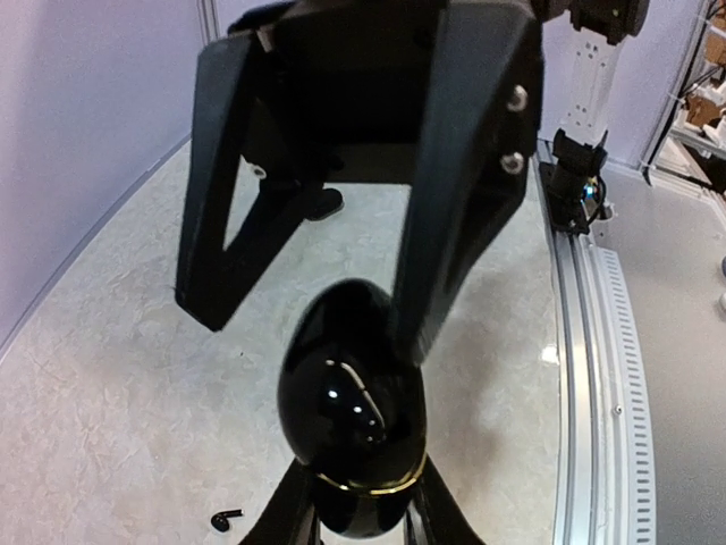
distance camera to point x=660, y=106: 59.8 cm
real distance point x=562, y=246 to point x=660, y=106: 46.0 cm
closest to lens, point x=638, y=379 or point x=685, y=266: point x=638, y=379
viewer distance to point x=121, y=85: 55.2 cm
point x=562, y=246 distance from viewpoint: 53.2 cm
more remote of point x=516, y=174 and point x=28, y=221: point x=28, y=221
